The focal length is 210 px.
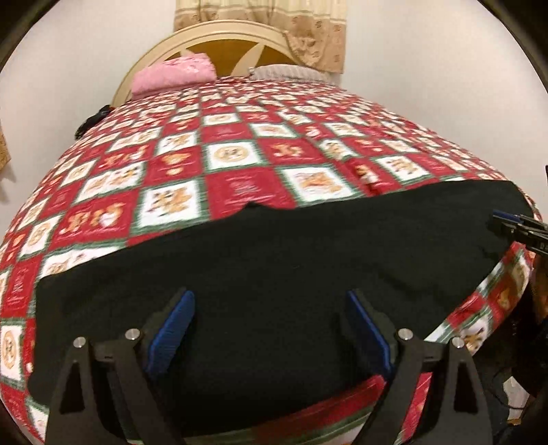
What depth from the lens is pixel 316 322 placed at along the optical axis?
0.418ft

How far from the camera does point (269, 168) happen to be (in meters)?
0.277

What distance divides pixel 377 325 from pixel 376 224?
13.6 centimetres

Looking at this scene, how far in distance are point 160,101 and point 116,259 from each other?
3.177 ft

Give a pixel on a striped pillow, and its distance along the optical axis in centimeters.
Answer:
[291, 72], 117.6 centimeters

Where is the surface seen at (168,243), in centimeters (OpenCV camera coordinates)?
(-8.2, 0.7, 16.1)

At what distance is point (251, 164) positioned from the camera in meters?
0.282

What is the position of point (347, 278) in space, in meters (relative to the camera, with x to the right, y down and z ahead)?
(0.061, 0.034, 0.149)

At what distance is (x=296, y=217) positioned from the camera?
18.3 cm

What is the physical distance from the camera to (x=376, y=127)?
0.486m

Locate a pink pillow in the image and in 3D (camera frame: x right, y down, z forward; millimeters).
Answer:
(174, 73), at (-565, -983, 913)

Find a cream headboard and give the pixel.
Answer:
(219,34)

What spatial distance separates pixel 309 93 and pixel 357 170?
736 mm

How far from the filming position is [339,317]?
12.9 centimetres

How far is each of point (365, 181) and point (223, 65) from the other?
1.635 metres

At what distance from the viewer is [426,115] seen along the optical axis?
1146 millimetres

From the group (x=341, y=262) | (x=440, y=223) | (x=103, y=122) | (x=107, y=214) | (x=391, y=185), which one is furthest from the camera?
(x=103, y=122)

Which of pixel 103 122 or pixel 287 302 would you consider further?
pixel 103 122

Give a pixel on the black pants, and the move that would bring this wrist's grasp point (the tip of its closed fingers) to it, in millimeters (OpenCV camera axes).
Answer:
(274,267), offset (5, -10, 24)

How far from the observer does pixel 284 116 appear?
451mm

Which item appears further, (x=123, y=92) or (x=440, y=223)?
(x=123, y=92)
